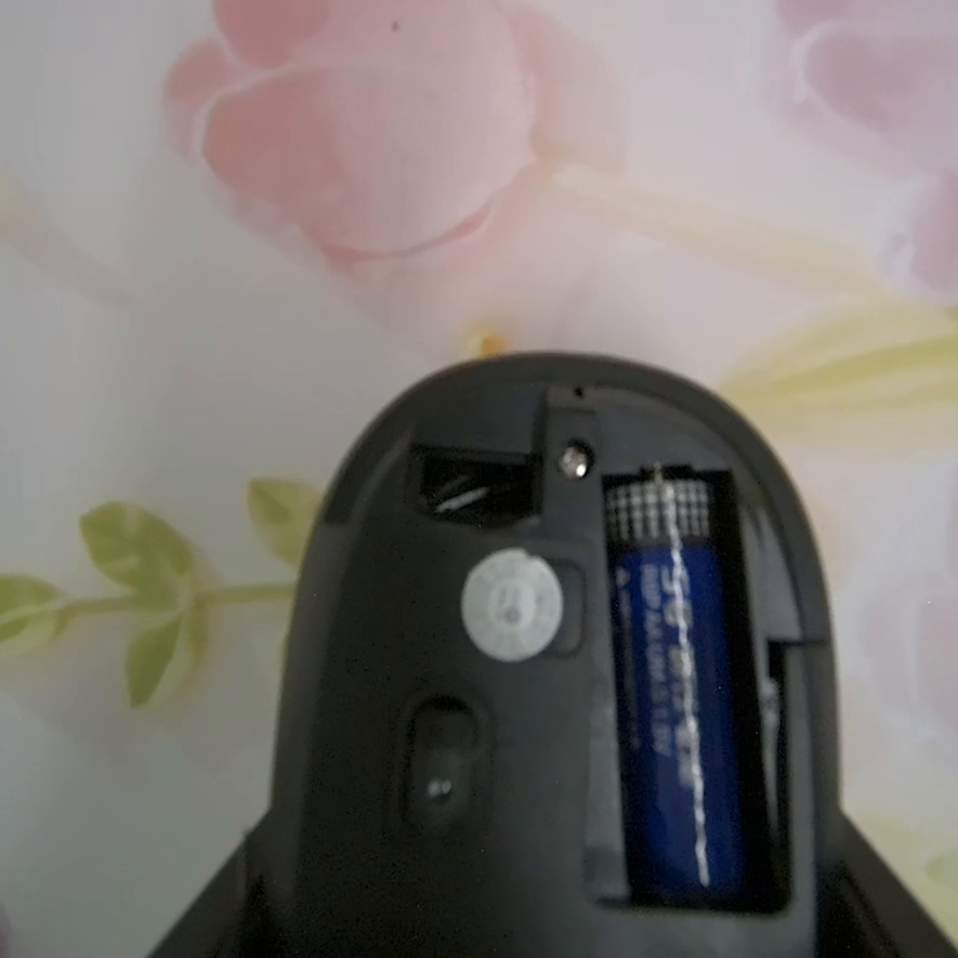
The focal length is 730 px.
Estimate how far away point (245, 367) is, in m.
0.129
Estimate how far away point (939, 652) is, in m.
0.115
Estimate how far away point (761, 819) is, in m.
0.071
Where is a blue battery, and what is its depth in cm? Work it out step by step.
Location: (682, 760)
Edges: (619, 693), (732, 684)
Apparent size = √((732 - 619)² + (693 - 684)²) = 113 px
Actual size ≈ 1.1 cm
Depth = focal length × actual size / apparent size = 730 × 1.1 / 113 = 7.1 cm
